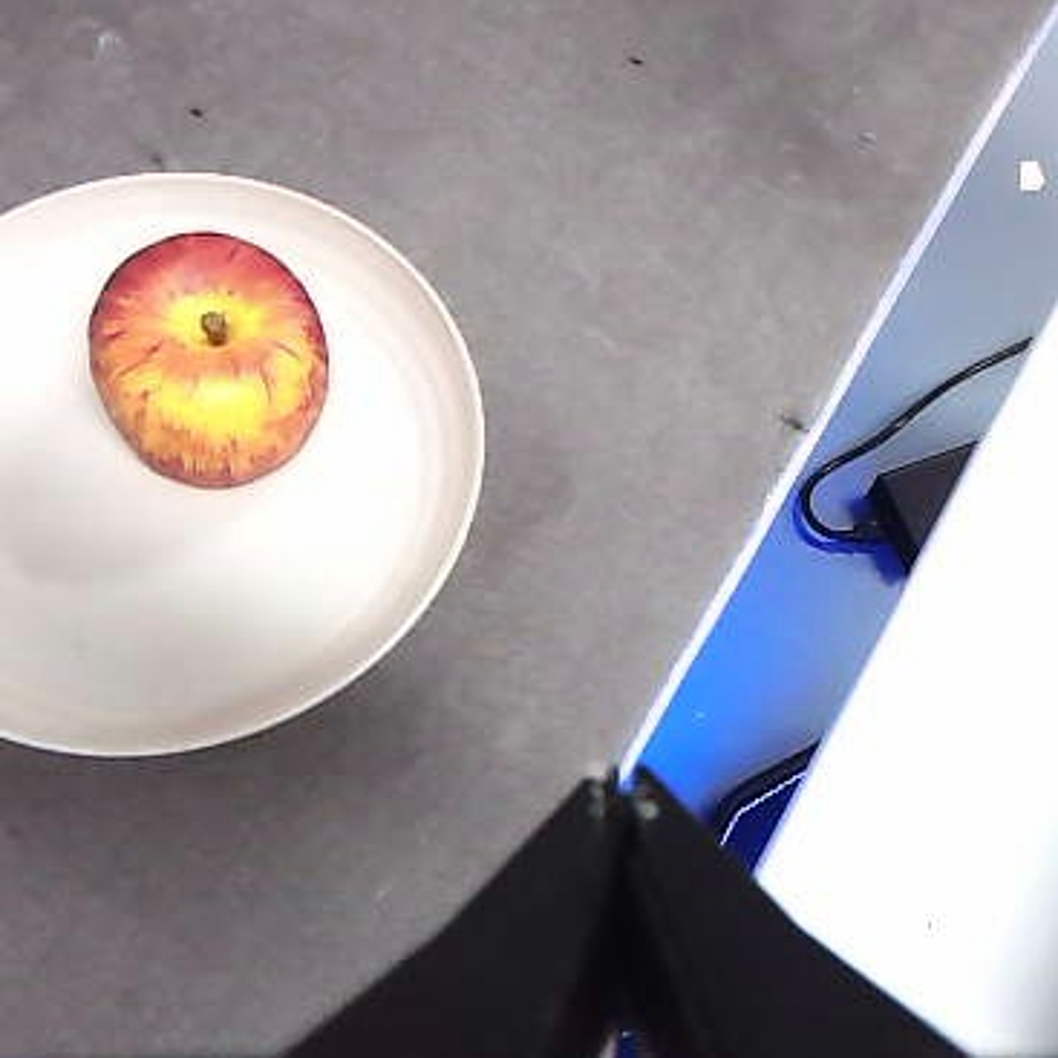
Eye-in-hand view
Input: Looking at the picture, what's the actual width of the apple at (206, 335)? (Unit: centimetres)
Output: About 7.2 cm, judging by the image.
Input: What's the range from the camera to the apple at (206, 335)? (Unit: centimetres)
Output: Its depth is about 41.0 cm.
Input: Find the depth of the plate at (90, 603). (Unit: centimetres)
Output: The plate at (90, 603) sits about 41.7 cm away.
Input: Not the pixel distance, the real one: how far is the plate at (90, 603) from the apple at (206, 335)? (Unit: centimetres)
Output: Looks like 9.3 cm.
